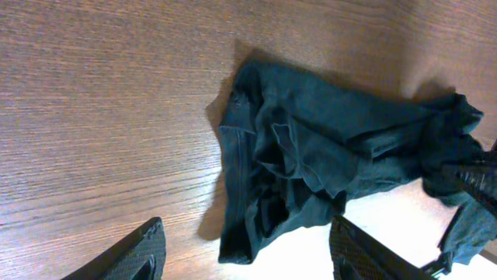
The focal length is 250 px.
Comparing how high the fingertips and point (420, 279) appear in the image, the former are higher.
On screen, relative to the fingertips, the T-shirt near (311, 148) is higher.
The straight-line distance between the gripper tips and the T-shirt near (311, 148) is 149 millimeters.
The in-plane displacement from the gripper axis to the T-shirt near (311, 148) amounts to 57 millimeters to the right and 35 millimeters down.
